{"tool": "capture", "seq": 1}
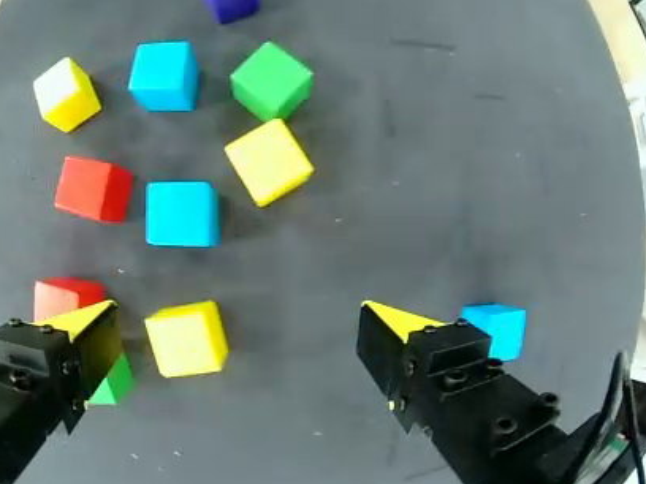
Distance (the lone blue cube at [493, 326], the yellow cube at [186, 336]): 0.16 meters
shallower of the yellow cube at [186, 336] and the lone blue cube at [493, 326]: the yellow cube
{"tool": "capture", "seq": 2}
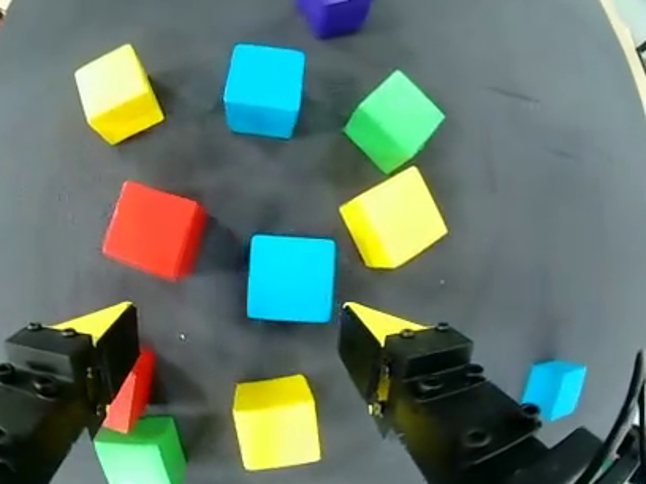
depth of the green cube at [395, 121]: 0.13 meters
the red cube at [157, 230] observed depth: 0.11 meters
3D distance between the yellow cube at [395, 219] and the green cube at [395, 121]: 0.04 meters
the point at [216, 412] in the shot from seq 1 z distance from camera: 0.17 meters
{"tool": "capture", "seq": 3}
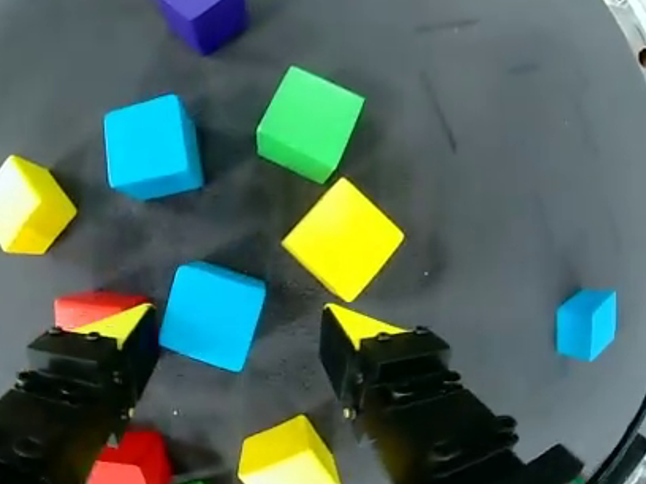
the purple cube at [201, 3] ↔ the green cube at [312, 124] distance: 0.07 meters
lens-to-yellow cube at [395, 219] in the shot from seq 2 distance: 0.12 meters
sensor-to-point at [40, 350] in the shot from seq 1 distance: 0.05 meters
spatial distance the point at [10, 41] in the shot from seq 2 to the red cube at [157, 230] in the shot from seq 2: 0.19 meters
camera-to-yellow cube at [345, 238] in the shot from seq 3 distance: 0.11 meters
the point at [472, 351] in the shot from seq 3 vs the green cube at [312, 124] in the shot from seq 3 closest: the green cube at [312, 124] in the shot from seq 3
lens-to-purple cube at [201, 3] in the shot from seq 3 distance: 0.10 meters
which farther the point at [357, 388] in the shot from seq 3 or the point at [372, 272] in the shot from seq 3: the point at [372, 272] in the shot from seq 3
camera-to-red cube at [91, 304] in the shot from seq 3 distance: 0.09 meters
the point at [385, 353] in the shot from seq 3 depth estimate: 0.08 meters
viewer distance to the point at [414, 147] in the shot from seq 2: 0.13 meters
